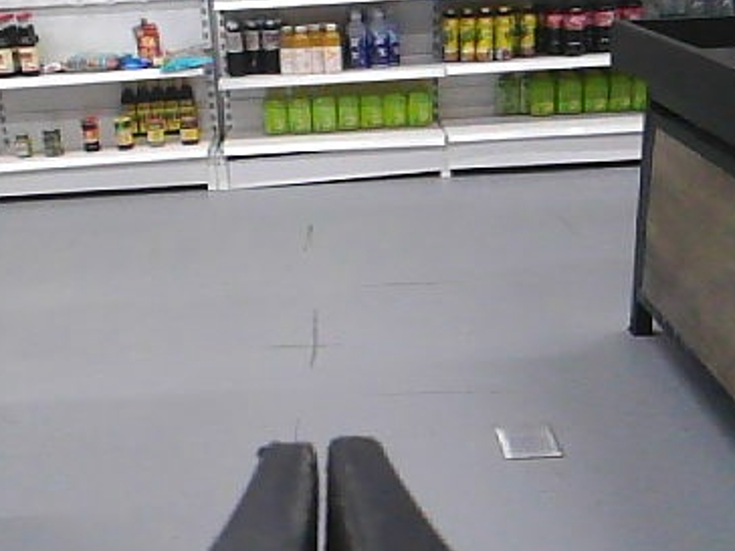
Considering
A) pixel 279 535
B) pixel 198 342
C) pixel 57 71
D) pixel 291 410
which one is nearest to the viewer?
pixel 279 535

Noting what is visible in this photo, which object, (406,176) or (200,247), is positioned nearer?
(200,247)

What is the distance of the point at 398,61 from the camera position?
4067mm

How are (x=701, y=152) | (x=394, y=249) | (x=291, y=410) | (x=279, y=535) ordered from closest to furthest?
(x=279, y=535) → (x=701, y=152) → (x=291, y=410) → (x=394, y=249)

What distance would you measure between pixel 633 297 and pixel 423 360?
21.51 inches

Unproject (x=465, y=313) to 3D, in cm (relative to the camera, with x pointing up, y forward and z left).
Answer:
(-10.3, 269.3, -26.0)

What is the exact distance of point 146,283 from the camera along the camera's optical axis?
9.876 feet

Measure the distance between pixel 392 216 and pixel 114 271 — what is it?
999mm

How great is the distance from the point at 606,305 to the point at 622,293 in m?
0.112

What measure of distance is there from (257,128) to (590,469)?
2659 mm

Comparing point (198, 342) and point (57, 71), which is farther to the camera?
point (57, 71)

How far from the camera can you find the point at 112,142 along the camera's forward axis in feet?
13.470

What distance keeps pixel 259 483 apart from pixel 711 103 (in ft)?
5.773

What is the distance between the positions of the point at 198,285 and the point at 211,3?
63.32 inches

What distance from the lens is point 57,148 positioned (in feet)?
13.088

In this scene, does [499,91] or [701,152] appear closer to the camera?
[701,152]

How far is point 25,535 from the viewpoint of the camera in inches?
70.79

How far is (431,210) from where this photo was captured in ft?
11.768

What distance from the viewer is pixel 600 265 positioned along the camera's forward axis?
2.992m

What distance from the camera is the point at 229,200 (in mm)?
3817

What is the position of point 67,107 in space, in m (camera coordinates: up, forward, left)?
(0.711, 4.171, 1.272)

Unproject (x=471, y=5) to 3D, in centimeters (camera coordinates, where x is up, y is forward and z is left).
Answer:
(110.3, 409.7, -42.0)

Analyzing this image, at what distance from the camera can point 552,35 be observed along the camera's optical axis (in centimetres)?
402.9
